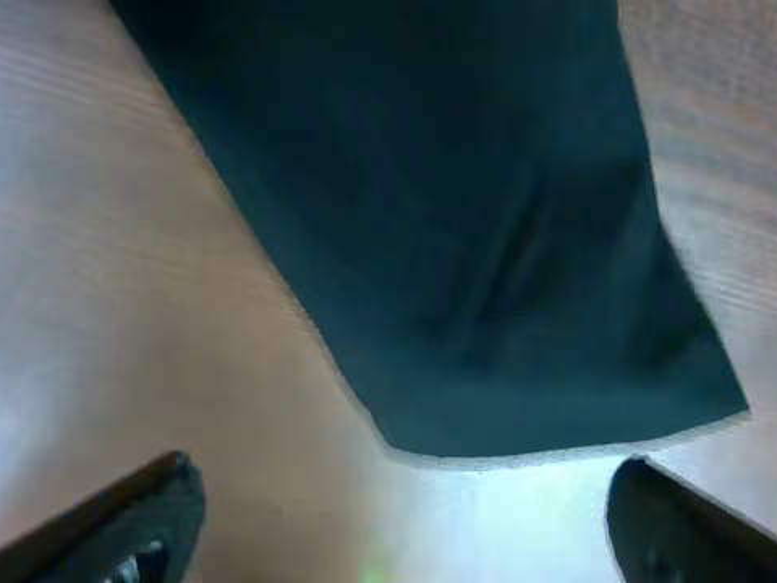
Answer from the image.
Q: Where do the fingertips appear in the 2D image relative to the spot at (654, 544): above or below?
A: Above.
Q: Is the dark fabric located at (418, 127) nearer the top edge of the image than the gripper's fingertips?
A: Yes.
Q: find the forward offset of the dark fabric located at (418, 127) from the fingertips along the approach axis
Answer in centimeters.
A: 7.3 cm.
